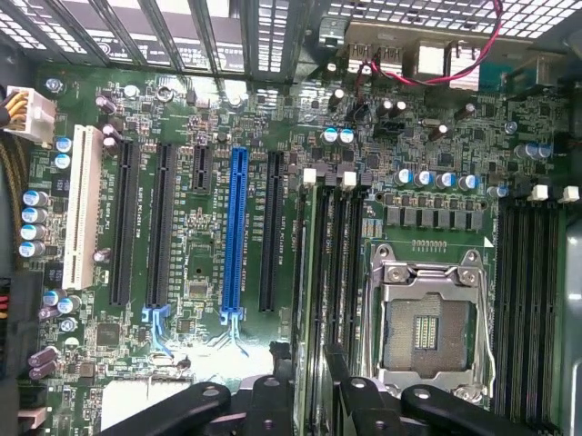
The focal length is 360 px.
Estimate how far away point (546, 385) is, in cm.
21.7
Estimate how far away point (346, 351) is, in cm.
20.7
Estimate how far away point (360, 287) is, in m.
0.21
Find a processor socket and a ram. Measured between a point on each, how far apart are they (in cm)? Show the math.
Processor socket: at (427, 323), depth ≈ 21.1 cm
Ram: at (309, 272), depth ≈ 20.7 cm
Offset across the image ≈ 7.7 cm
Depth offset = 21.1 - 20.7 = 0.4 cm
Distance = √(offset across the image² + depth offset²) = √(7.7² + 0.4²) = 7.7 cm
